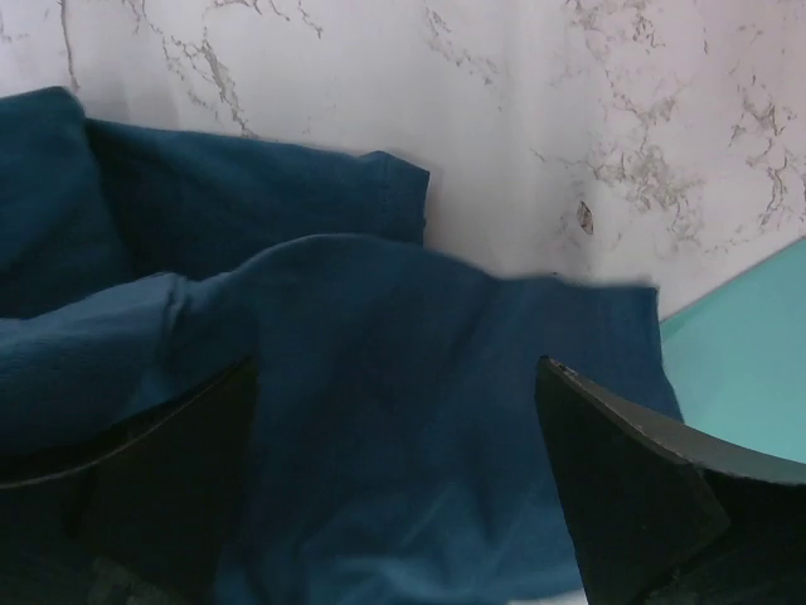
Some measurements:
[INFO] distance, fingertips to the blue cloth @ 401,485: 0.086 meters
